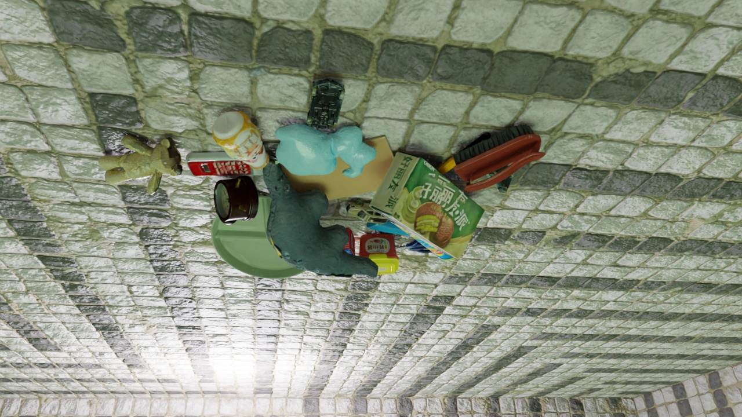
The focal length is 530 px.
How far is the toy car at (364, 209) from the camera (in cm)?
107.6
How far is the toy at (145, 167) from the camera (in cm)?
89.2
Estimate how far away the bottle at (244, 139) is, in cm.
84.3
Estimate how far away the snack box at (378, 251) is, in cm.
119.4
